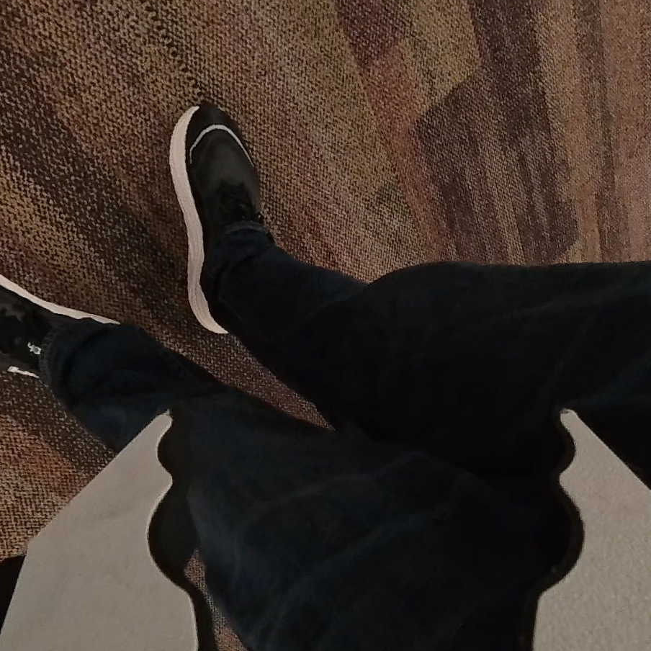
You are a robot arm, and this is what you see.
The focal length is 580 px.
**Question:** Along the viewing direction, how far away is point x=552, y=42, in centimetres?
**Answer:** Relative to the camera, point x=552, y=42 sits at a depth of 127.3 centimeters.

**Question:** Camera-wise, point x=340, y=48 or point x=516, y=86, which is closer?
**Answer:** Looking at point x=340, y=48 and point x=516, y=86, what sits nearer the lens is point x=340, y=48.

**Question:** Let me know the depth of point x=545, y=289. I need it in centimetres.
**Answer:** Point x=545, y=289 appears at a camera distance of 39.4 centimeters.

**Question:** What depth would a depth sensor at the camera report for point x=221, y=303, in centimetres?
**Answer:** The camera depth at point x=221, y=303 is 85.7 centimeters.

